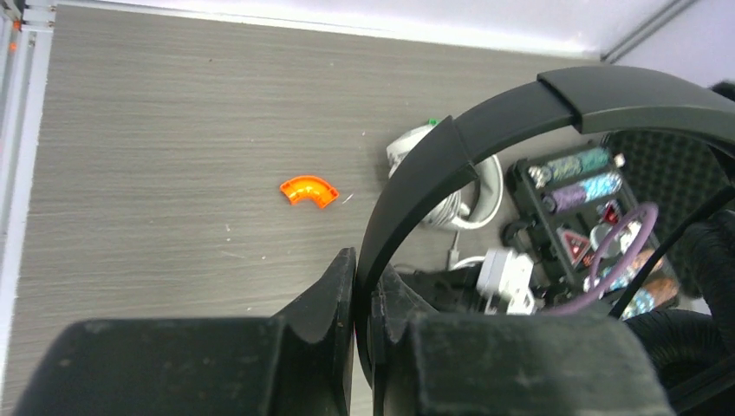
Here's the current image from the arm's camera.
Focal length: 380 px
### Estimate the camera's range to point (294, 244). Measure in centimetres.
The depth is 55.8 centimetres.

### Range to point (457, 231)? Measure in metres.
0.635 metres from the camera.

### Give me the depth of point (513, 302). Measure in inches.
Maybe 12.9 inches.

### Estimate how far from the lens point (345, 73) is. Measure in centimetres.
Approximately 67.5 centimetres.

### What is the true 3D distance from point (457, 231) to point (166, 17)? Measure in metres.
Estimated: 0.600 metres.

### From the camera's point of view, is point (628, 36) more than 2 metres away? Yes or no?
No.

